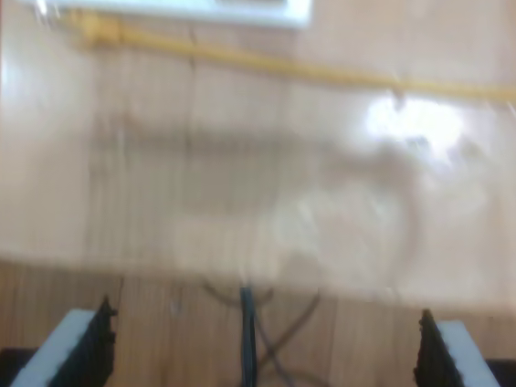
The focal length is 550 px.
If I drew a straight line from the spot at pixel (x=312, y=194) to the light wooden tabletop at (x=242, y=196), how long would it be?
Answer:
Somewhere around 0.032 metres.
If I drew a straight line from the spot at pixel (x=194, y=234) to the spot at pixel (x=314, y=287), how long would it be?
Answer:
Somewhere around 0.059 metres.
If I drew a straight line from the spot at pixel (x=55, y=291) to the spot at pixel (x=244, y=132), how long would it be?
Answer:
Somewhere around 0.572 metres.
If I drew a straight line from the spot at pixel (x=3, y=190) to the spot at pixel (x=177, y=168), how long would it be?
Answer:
Somewhere around 0.079 metres.
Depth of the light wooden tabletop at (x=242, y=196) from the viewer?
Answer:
Around 0.250 metres.
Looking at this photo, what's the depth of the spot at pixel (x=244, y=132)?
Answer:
Approximately 0.247 metres.
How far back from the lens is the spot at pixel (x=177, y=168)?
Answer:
That's 0.250 metres.
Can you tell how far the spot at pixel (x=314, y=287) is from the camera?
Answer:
Estimated at 0.254 metres.
